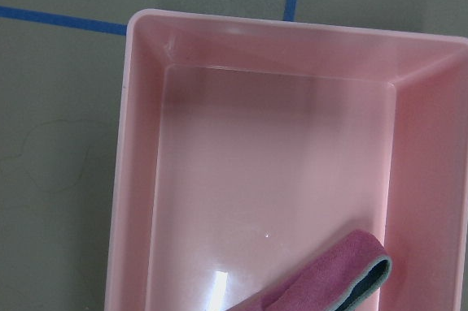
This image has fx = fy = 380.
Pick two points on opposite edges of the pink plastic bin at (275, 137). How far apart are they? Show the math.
True span ≈ 24.6 cm
Edge pixels: (115, 184), (467, 212)
Apparent span = √((467 - 115)² + (212 - 184)²) = 353 px
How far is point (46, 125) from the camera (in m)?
0.36
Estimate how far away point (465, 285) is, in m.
0.36
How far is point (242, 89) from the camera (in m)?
0.36
